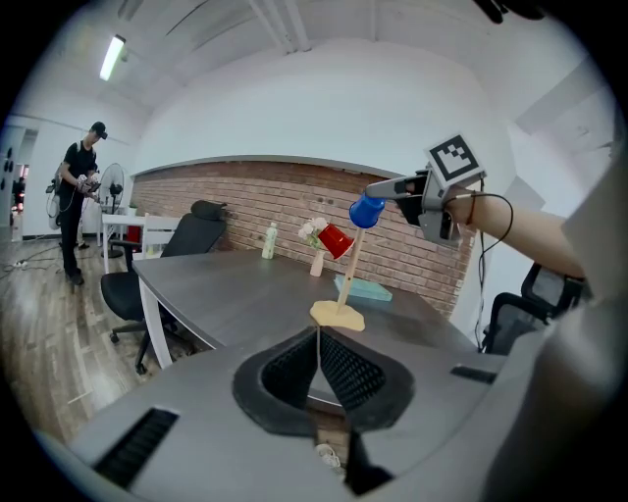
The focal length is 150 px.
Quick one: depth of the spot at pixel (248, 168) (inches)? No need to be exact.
That's 43 inches.

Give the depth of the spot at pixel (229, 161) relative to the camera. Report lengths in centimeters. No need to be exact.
I'd estimate 114 centimeters.

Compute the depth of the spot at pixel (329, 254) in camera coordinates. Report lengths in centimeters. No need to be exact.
It's 98 centimeters away.

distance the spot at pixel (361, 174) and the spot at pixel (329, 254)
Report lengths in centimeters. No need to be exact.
That's roughly 59 centimeters.

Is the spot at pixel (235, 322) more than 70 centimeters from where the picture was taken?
No.

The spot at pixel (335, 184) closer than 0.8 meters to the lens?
No.

